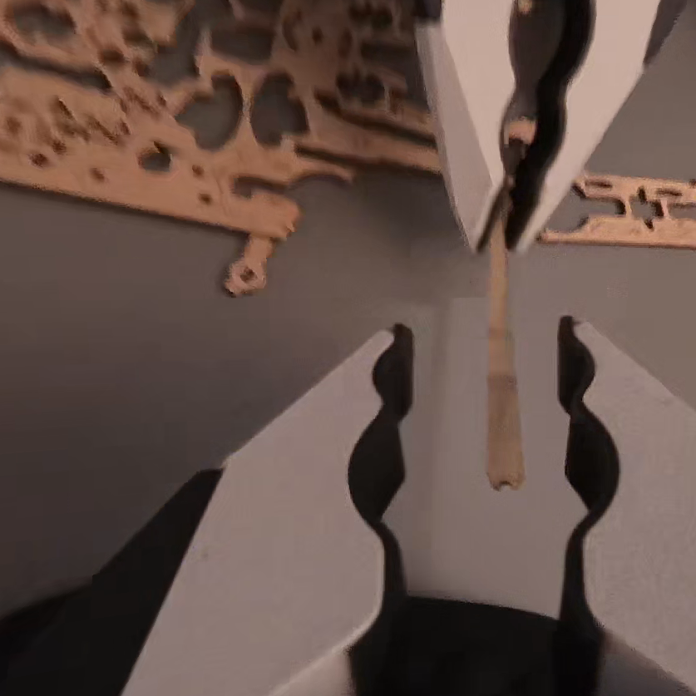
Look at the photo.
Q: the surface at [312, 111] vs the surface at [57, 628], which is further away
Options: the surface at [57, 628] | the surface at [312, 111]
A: the surface at [312, 111]
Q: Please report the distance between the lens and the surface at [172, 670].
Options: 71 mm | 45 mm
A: 71 mm
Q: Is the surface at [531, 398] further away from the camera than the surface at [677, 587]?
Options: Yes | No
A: Yes
